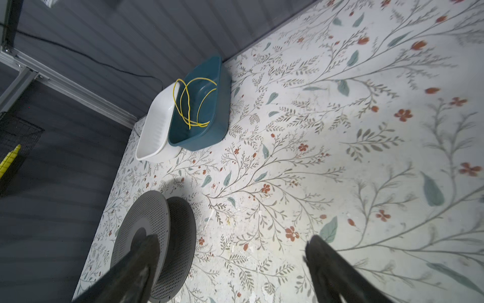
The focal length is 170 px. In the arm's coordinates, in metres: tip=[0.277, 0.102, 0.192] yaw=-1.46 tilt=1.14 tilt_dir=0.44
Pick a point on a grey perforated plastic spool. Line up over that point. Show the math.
Grey perforated plastic spool: pixel (169, 284)
Spot straight below the gripper: (312, 254)
Error right in the image ≈ -0.283 m
Error up in the image ≈ -0.039 m
Image right, in the arm's axes = (cos(yaw), sin(yaw)) = (cos(-1.46), sin(-1.46)) = (0.111, -0.994)
Image up, in the arm's axes = (-sin(yaw), cos(yaw)) = (0.994, 0.111)
Move = error right · image right + error up · image up = -0.283 · (0.111, -0.994) + (-0.039) · (0.994, 0.111) = (-0.070, 0.277) m
New position = tip + move = (0.277, 0.102) + (-0.070, 0.277) = (0.207, 0.379) m
Distance to move = √((-0.070)² + 0.277²) = 0.286 m
Lined up already (within 0.02 m)? 0.286 ≥ 0.02, so no
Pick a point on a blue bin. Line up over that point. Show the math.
Blue bin: pixel (194, 139)
Spot straight below the gripper: (312, 254)
Error right in the image ≈ -0.179 m
Error up in the image ≈ 0.207 m
Image right, in the arm's axes = (cos(yaw), sin(yaw)) = (cos(-1.46), sin(-1.46)) = (0.111, -0.994)
Image up, in the arm's axes = (-sin(yaw), cos(yaw)) = (0.994, 0.111)
Move = error right · image right + error up · image up = -0.179 · (0.111, -0.994) + 0.207 · (0.994, 0.111) = (0.186, 0.201) m
New position = tip + move = (0.277, 0.102) + (0.186, 0.201) = (0.463, 0.303) m
Distance to move = √(0.186² + 0.201²) = 0.274 m
Lined up already (within 0.02 m)? 0.274 ≥ 0.02, so no
